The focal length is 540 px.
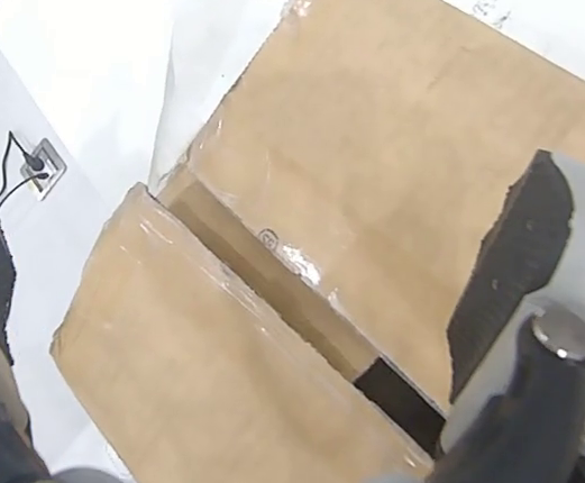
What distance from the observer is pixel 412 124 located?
198mm

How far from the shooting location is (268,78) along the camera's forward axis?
220 mm

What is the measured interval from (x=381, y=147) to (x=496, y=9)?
0.201 metres

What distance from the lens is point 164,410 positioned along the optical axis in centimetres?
23.8

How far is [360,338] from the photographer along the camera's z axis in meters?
0.211

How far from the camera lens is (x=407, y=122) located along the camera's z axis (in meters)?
0.199

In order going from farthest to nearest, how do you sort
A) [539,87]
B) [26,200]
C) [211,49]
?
1. [26,200]
2. [211,49]
3. [539,87]

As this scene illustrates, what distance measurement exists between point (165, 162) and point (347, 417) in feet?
0.952

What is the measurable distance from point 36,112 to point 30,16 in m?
0.906

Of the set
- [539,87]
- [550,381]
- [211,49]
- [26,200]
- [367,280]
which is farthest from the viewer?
[26,200]

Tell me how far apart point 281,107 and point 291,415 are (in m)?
0.121

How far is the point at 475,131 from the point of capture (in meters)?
0.190

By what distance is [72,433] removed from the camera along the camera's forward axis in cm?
123.2

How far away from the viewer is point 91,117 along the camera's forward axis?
466 mm

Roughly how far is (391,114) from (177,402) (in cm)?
14.8

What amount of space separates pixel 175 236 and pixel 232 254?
28 mm

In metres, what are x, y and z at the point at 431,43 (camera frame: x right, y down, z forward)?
(0.050, -0.072, 0.194)

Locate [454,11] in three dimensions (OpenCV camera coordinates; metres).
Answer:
(0.058, -0.082, 0.191)

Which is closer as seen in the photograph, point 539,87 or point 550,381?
point 550,381

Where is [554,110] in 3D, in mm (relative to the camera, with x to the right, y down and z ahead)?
(86, -43, 180)

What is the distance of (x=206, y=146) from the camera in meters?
0.231

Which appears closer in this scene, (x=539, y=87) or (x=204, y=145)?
(x=539, y=87)
